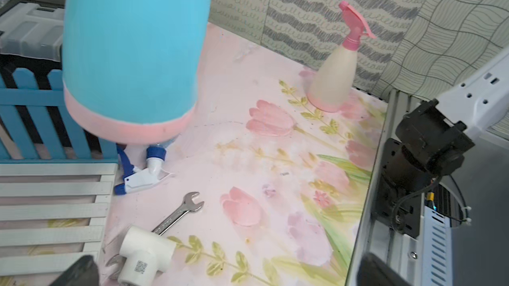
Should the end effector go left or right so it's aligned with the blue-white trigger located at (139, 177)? Left.
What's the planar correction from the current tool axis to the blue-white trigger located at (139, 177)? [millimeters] 134 mm left and 173 mm down.
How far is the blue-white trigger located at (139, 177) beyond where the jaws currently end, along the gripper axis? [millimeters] About 263 mm.
